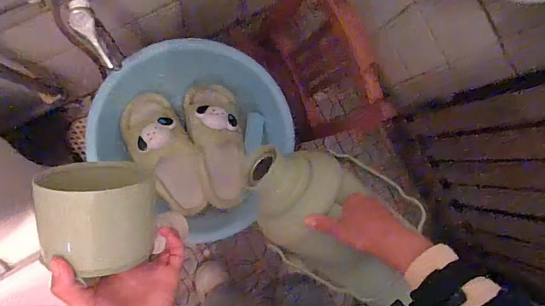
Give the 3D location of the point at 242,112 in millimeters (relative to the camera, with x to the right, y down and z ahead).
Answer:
(-56, -77, 735)

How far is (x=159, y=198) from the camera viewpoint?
68.5 centimetres

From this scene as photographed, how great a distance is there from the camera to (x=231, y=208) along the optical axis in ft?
2.364

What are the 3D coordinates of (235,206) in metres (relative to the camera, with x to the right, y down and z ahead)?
(-0.069, 0.100, 0.720)

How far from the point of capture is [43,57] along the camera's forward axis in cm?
65.1

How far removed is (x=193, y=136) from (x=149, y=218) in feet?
1.038

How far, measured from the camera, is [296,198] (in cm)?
52.0

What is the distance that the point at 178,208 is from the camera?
69.8 cm

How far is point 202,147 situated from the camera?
2.232 feet

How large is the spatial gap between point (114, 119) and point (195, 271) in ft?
1.668

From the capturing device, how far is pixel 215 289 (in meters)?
1.012

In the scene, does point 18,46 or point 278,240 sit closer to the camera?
point 278,240

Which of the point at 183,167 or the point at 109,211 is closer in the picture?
the point at 109,211

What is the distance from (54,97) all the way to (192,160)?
0.274 m

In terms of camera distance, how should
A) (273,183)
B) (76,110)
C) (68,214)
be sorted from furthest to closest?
(76,110) → (273,183) → (68,214)

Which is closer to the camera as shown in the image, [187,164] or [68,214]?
[68,214]

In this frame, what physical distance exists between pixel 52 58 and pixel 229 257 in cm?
63.6

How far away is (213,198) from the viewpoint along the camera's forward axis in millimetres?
711

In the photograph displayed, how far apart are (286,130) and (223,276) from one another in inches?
20.51

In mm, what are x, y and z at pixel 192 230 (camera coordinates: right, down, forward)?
(-149, 144, 718)

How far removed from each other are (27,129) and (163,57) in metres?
0.263

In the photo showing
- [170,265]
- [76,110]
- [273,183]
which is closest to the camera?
[170,265]

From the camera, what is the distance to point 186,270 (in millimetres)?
1003
